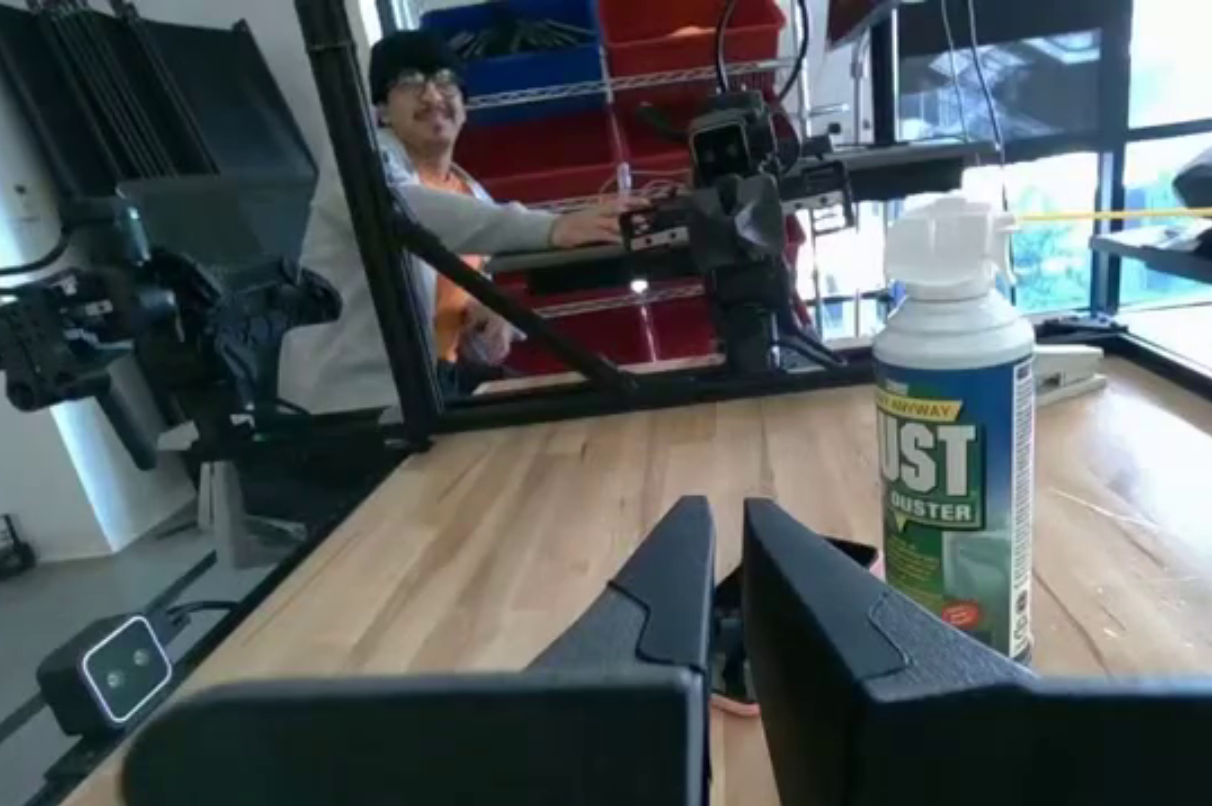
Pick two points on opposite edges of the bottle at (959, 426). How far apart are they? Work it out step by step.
Physical size ≈ 6.2 cm
Endpoints: (879, 426), (1032, 426)
Size in pixels = 1032 − 879 = 153 px
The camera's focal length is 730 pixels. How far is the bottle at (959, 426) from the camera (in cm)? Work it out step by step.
Distance from the camera = focal length × physical size / size in pixels = 730 × 6.2 / 153 = 29.6 cm
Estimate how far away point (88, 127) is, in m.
2.693
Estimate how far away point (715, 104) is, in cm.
62.5
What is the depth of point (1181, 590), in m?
0.370
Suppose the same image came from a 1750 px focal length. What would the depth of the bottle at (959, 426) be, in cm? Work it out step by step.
Distance from the camera = focal length × physical size / size in pixels = 1750 × 6.2 / 153 = 70.9 cm
